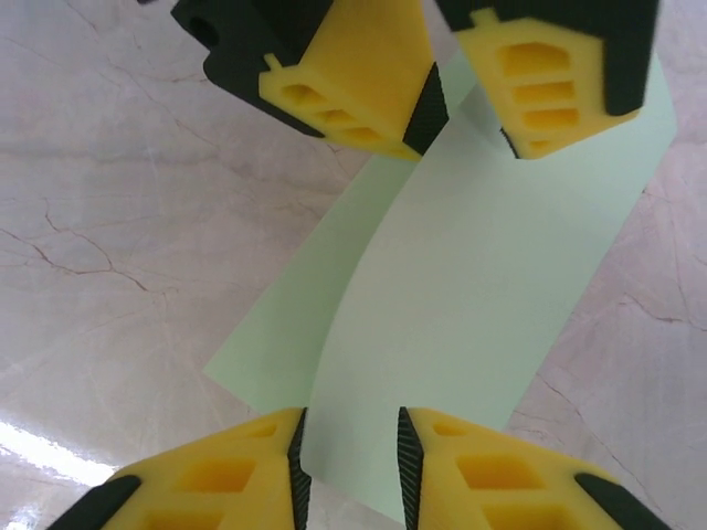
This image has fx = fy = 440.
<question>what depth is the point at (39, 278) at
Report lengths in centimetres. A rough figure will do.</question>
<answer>13 cm</answer>
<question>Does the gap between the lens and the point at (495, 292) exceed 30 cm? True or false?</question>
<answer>false</answer>
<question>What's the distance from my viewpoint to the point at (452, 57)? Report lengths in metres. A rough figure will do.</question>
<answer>0.16 m</answer>
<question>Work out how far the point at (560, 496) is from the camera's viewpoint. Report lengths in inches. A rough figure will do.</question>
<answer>2 in</answer>
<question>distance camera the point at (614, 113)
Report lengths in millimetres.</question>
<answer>79 mm</answer>
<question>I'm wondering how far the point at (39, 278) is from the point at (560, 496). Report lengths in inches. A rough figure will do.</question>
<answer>5 in</answer>
